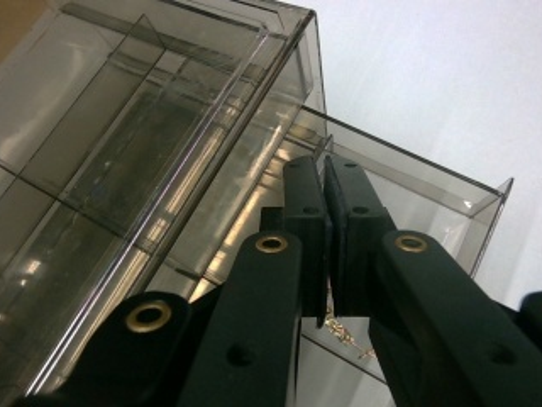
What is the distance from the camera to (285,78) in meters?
0.11

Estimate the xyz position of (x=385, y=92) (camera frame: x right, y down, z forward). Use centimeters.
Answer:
(6.7, -6.5, 21.1)

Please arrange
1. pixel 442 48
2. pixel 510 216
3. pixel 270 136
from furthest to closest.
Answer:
1. pixel 442 48
2. pixel 510 216
3. pixel 270 136

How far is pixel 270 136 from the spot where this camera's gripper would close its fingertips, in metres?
0.03

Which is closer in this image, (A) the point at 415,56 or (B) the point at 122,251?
(B) the point at 122,251

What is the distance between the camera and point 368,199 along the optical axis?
0.09m

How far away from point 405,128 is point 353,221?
0.14 m

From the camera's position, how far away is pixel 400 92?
209 millimetres

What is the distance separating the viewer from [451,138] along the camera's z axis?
0.19m

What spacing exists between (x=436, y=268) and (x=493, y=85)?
0.591 ft

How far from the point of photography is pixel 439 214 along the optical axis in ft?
0.59

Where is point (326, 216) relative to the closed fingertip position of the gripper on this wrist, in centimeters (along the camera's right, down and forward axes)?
(0.2, 0.8, -2.0)

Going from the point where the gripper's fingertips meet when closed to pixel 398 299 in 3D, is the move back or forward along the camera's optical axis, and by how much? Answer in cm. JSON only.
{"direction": "back", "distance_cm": 4.2}

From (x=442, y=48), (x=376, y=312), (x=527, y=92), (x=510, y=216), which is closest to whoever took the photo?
(x=376, y=312)

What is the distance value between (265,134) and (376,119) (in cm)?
11.1

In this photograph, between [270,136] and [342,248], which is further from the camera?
[270,136]

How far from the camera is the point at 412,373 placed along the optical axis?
6.4 cm

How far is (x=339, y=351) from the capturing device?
6.60 inches

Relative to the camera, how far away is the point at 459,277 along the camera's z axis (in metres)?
0.06

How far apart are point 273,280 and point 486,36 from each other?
22.3 centimetres

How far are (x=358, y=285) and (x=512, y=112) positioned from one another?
0.551 ft

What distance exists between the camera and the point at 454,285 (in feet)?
0.20

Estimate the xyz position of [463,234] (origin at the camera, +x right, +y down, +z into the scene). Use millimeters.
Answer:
(94, 15, 174)

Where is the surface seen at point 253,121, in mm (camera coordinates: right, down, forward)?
(-5, -23, 105)

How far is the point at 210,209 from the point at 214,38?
0.06 meters

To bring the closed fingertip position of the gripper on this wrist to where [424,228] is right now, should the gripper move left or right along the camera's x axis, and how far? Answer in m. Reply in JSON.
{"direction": "right", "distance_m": 0.065}

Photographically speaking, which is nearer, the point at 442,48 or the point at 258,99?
the point at 258,99
